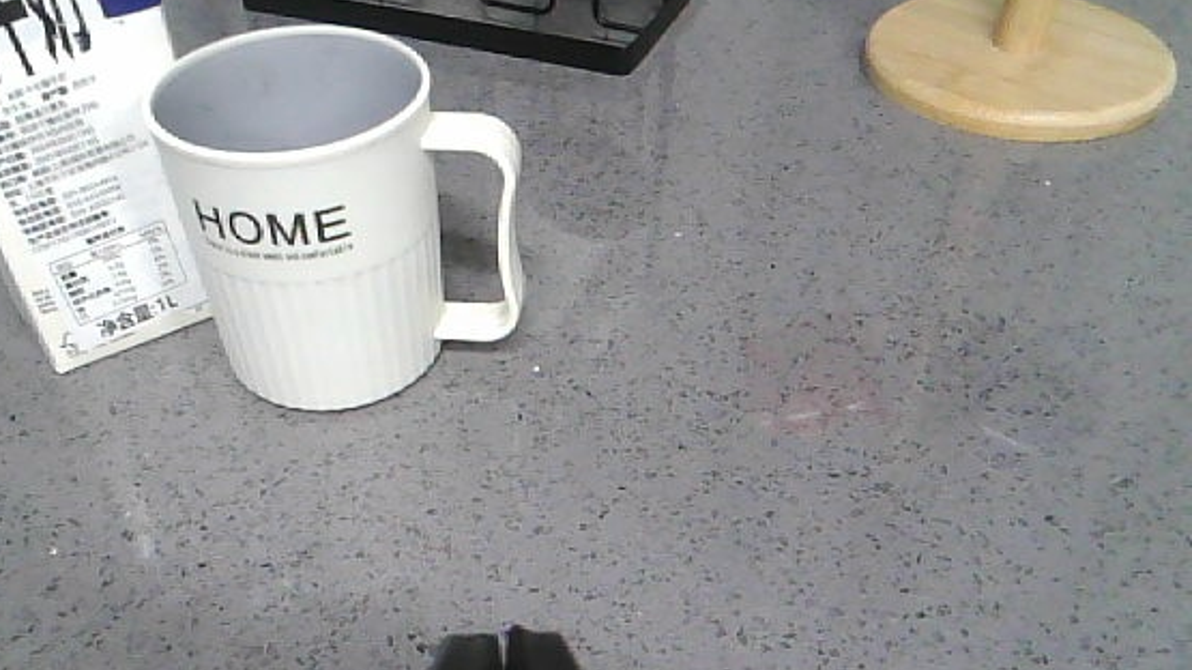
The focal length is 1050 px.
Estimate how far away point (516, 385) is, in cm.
35.8
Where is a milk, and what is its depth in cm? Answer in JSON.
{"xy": [35, 170], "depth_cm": 33.1}
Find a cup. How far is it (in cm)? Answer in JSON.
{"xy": [314, 213], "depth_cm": 29.6}
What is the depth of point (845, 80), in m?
0.500
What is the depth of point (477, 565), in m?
0.305
